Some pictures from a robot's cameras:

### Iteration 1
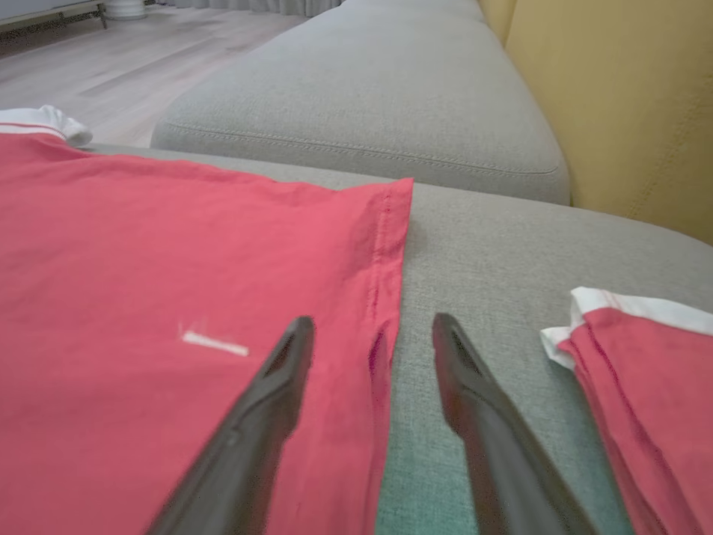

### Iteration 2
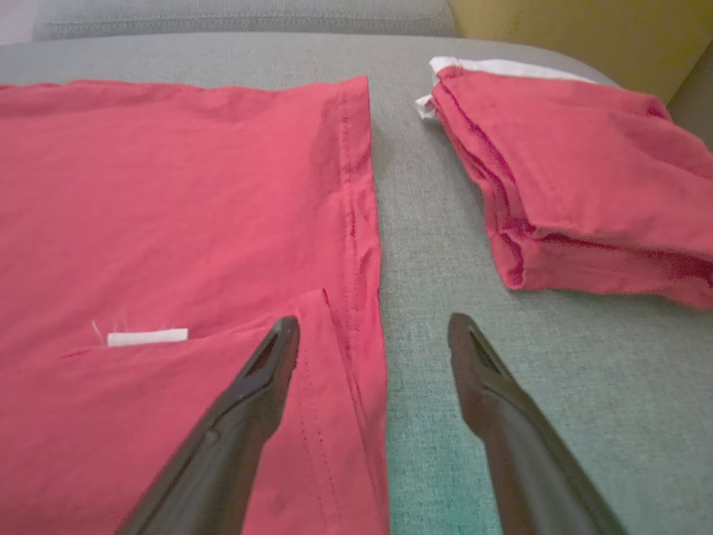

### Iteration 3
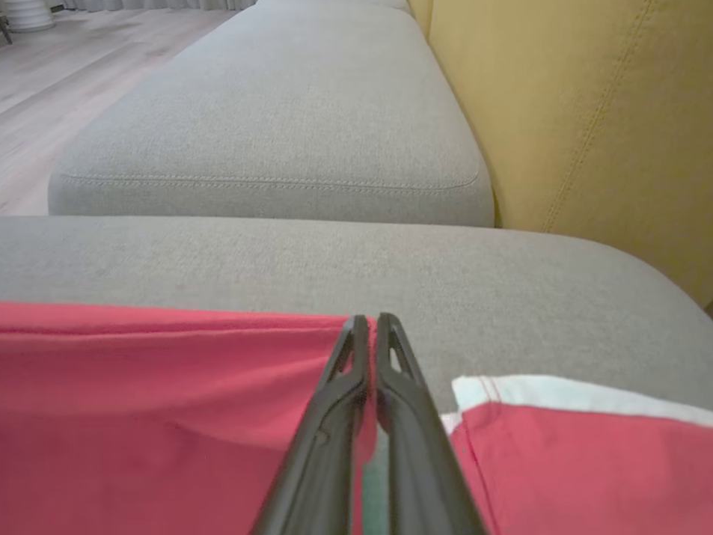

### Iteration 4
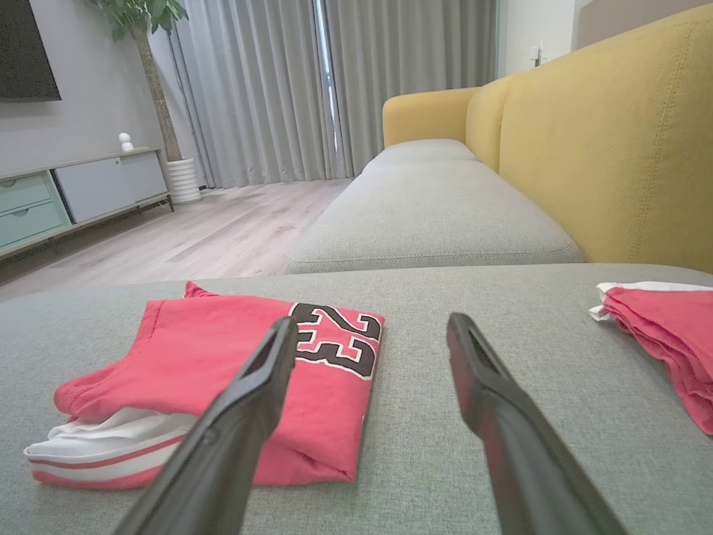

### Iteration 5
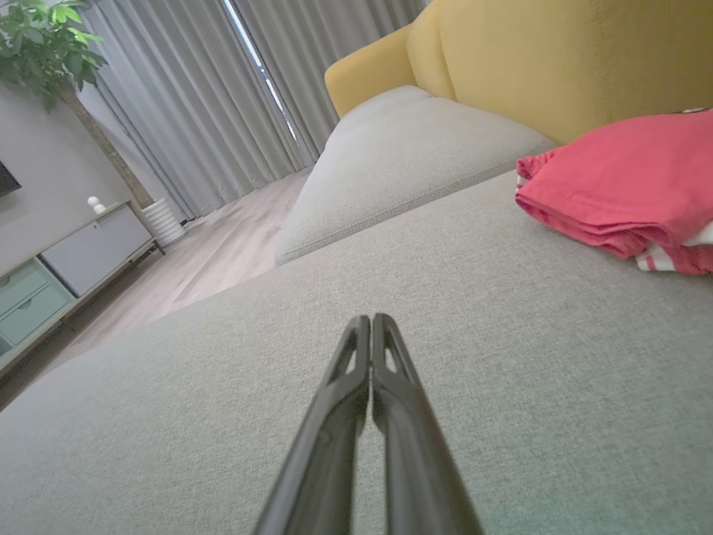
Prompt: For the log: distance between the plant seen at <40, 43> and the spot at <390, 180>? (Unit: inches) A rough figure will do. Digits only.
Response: 125

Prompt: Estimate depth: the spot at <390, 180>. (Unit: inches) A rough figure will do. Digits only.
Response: 27

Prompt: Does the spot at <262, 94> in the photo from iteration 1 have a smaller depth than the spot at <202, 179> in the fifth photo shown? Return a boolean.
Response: True

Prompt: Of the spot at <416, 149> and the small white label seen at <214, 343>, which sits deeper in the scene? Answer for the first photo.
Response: spot at <416, 149>

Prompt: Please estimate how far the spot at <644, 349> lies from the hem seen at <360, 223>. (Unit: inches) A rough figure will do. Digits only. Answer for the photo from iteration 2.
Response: 5

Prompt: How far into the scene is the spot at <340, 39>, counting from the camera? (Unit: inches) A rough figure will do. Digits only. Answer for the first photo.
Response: 28

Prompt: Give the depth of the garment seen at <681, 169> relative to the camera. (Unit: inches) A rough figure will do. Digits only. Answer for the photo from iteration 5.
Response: 8

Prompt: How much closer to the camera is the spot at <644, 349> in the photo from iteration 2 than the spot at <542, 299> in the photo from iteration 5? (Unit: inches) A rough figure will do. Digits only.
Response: 3

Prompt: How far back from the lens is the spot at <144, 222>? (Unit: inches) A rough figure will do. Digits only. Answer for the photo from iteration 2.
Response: 7

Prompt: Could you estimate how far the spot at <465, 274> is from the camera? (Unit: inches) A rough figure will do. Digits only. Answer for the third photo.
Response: 10

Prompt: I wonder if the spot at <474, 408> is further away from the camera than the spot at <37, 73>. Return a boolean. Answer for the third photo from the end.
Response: False

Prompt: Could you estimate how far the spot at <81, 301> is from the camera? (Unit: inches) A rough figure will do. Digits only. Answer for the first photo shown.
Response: 6

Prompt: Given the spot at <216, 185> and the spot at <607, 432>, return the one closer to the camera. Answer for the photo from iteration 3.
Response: spot at <607, 432>

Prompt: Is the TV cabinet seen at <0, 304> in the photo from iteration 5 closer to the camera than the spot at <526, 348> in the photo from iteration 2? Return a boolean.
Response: False

